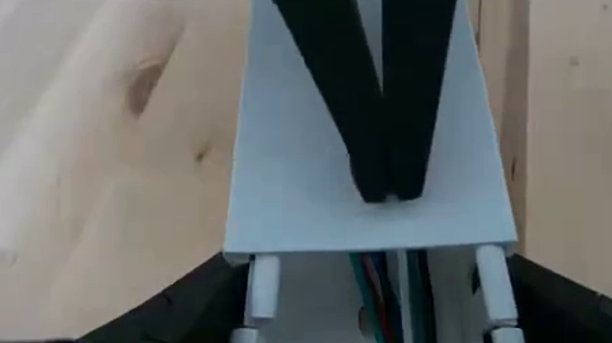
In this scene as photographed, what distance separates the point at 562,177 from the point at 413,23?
8.1 centimetres

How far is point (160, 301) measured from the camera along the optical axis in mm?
72

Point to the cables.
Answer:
(387, 331)

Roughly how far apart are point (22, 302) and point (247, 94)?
0.093 meters

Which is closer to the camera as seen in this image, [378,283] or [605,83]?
[378,283]

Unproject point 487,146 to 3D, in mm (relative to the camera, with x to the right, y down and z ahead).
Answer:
(38, -5, 90)

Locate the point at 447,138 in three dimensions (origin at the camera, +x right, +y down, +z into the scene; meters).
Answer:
(0.030, -0.007, 0.092)

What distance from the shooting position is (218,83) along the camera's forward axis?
0.534 ft

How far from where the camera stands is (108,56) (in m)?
0.179

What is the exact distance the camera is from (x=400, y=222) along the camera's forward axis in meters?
0.085

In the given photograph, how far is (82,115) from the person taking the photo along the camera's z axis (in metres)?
0.165

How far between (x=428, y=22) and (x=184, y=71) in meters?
0.117

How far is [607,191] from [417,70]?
0.083m

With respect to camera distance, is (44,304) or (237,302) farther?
(44,304)

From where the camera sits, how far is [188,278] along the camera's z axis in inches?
3.24

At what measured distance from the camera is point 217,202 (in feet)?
0.452

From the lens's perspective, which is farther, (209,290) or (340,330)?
(340,330)

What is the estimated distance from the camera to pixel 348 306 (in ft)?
0.391
